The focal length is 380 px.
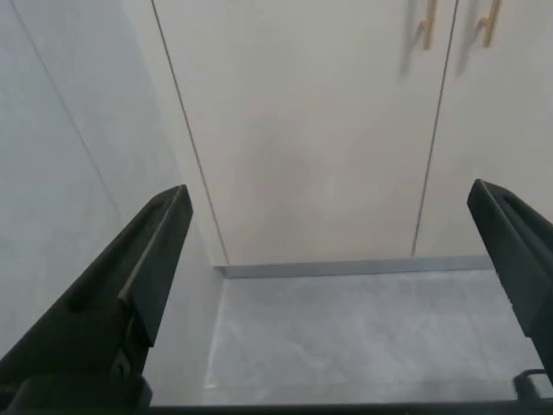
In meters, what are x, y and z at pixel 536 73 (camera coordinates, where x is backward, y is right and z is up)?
(-0.516, 0.378, 0.196)

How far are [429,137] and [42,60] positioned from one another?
51.6 cm

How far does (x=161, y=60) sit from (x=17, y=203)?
0.305 meters

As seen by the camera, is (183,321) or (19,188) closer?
(19,188)

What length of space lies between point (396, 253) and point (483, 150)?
26.5 centimetres

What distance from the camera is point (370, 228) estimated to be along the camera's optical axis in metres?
0.719

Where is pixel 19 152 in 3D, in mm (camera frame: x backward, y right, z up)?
(-318, -209, 44)

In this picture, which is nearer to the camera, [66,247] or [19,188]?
[19,188]

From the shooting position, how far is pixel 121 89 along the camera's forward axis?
1.562 feet

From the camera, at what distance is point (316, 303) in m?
0.827

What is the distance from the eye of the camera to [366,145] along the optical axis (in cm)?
60.6

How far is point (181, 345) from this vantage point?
2.060 ft

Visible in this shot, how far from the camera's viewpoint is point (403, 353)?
0.726 metres

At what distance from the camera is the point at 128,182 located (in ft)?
1.584

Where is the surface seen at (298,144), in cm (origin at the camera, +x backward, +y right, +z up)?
(-61.1, 3.7, 10.2)

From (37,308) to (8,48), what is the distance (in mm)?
212

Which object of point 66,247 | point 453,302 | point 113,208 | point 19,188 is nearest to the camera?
point 19,188

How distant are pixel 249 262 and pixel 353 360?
288 millimetres

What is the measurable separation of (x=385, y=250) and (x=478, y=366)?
28.4 cm

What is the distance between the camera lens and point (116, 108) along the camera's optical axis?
46.5 cm

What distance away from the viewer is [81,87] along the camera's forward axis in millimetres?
398

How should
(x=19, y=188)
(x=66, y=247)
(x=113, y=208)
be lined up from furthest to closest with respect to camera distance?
(x=113, y=208)
(x=66, y=247)
(x=19, y=188)

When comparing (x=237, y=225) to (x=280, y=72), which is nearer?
(x=280, y=72)
